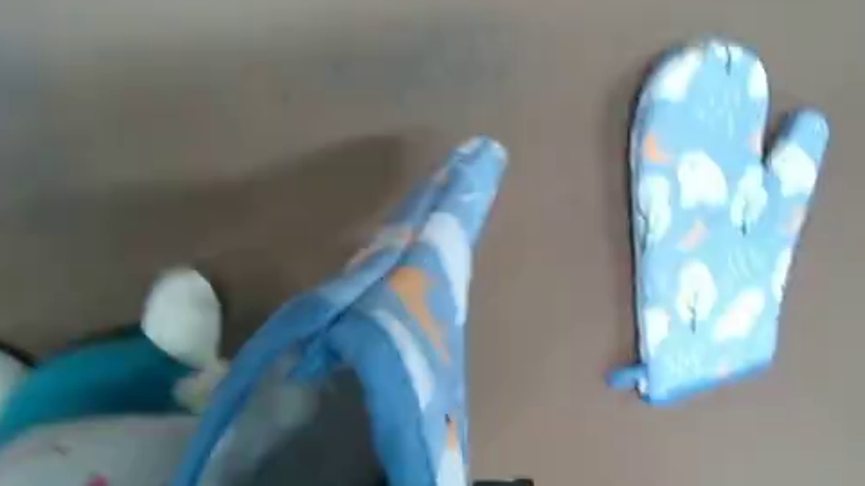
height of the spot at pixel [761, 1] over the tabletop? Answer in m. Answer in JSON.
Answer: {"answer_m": 0.000}
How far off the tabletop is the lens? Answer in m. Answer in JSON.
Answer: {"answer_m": 0.384}
